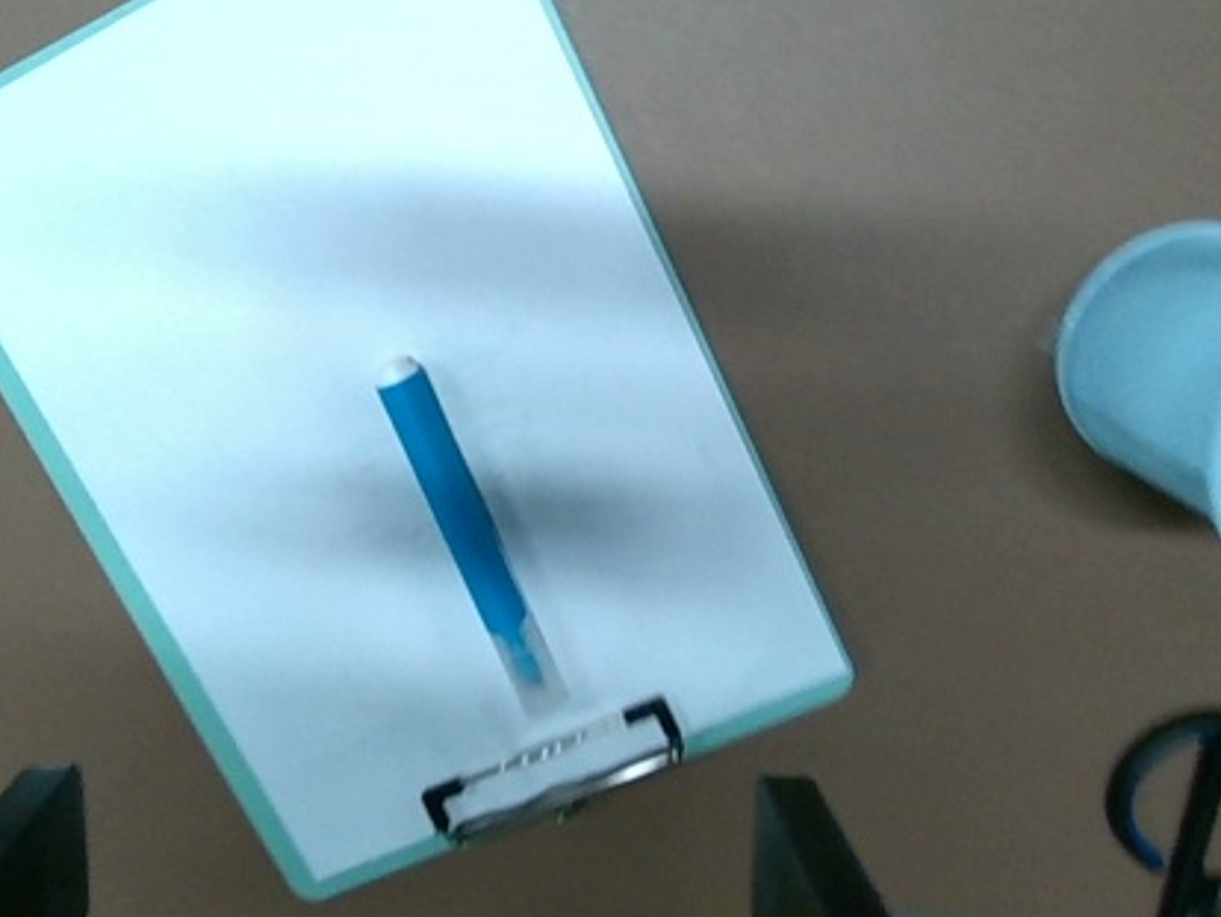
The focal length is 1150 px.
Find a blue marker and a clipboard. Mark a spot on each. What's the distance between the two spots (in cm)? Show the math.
Blue marker: at (411, 399), depth ≈ 36.7 cm
Clipboard: at (331, 160), depth ≈ 36.4 cm
Difference in the image plane ≈ 8.0 cm
Depth difference = 36.7 − 36.4 = 0.3 cm
Straight-line distance = √(difference in the image plane² + depth difference²) = √(8.0² + 0.3²) = 8.0 cm
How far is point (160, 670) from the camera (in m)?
0.411
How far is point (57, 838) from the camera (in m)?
0.141
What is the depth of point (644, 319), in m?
0.369
